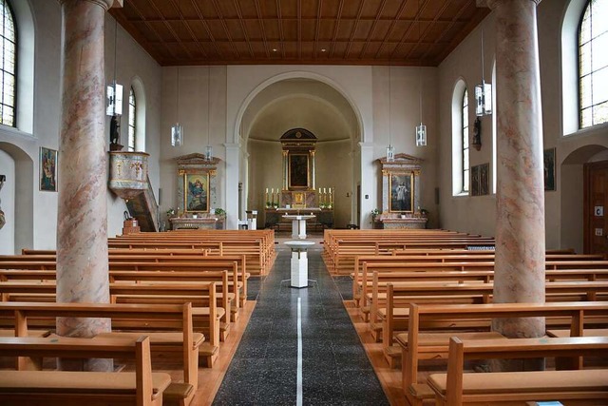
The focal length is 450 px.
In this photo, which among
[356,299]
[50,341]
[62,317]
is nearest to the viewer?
[50,341]

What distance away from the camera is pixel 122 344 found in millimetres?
2332

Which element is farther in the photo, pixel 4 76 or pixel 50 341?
pixel 4 76

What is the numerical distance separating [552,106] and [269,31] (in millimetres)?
9122

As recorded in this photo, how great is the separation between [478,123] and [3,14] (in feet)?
41.8

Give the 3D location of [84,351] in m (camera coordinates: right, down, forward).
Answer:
(-1.15, 0.78, 2.37)

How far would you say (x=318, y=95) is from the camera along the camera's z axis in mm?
20703

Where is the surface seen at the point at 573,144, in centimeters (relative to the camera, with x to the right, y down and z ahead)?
(558, -122, 938)

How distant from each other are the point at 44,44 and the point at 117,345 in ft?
34.4

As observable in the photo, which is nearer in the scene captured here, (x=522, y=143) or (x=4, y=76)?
(x=522, y=143)

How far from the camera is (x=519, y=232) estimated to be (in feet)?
12.2

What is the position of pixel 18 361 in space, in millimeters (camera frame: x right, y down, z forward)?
(-1988, 1105, 3152)

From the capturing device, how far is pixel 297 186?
926 inches

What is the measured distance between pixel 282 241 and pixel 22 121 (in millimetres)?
9806

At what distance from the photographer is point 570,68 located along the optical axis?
32.2 feet

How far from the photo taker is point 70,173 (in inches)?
145

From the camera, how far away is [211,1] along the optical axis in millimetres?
12844

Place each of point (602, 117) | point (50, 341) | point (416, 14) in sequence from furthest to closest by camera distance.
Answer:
point (416, 14) > point (602, 117) > point (50, 341)

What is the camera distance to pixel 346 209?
23531mm

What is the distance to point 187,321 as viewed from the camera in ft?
10.7

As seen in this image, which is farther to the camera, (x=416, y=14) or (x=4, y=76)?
(x=416, y=14)

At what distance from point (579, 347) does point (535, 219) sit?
1545 millimetres

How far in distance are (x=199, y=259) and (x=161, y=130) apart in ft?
43.0
